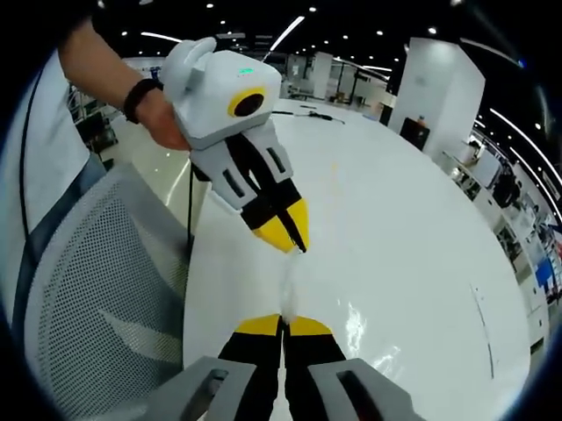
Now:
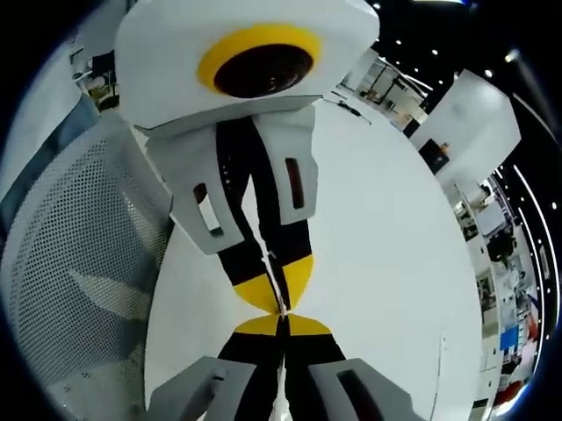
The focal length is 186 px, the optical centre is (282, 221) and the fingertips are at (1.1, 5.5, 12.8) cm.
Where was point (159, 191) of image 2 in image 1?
[173, 226]
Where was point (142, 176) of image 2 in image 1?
[156, 214]
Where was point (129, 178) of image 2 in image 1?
[145, 216]
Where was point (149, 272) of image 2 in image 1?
[175, 310]
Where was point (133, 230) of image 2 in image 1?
[153, 269]
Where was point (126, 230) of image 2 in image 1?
[147, 269]
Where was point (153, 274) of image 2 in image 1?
[179, 312]
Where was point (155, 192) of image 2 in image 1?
[170, 227]
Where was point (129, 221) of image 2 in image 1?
[149, 258]
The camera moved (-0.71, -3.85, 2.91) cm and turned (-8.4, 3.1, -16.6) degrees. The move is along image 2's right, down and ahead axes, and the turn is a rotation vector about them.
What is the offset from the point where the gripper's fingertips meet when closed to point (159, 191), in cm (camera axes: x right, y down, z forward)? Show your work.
Same point in image 1: (173, 226)
Lens distortion: noticeable, but triangulation still works here
Without the rotation = (173, 226) rotated by (8.4, -3.1, 16.6) degrees = (164, 164)
Parallax in y = 164 - 191 = -27 px
Pixels from centre = 164 - 221 = -57 px
Depth = (focal length * move down - pixels from centre * move ahead) / parallax = (186 * (-3.85) - (-57) * 2.91) / (-27) = (-716.1 - (-165.87)) / (-27) = -550.23 / (-27) = 20.4 cm
Right of the camera ≈ -16.3 cm
Down from the camera ≈ -4.0 cm
Offset = (right, down, depth) - fingertips = (-16.3, -4.0, 20.4) - (1.1, 5.5, 12.8) = (-17.4, -9.5, 7.6) cm
Between the fingers? no
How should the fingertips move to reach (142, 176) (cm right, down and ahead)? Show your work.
Same point in image 1: (156, 214)
Lens distortion: noticeable, but triangulation still works here
Without the rotation = (156, 214) rotated by (8.4, -3.1, 16.6) degrees = (148, 146)
Parallax in y = 146 - 176 = -30 px
Pixels from centre = 146 - 221 = -75 px
Depth = (focal length * move down - pixels from centre * move ahead) / parallax = (186 * (-3.85) - (-75) * 2.91) / (-30) = (-716.1 - (-218.25)) / (-30) = -497.85 / (-30) = 16.6 cm
Right of the camera ≈ -16.3 cm
Down from the camera ≈ -5.3 cm
Offset = (right, down, depth) - fingertips = (-16.3, -5.3, 16.6) - (1.1, 5.5, 12.8) = (-17.4, -10.8, 3.8) cm
Between the fingers? no
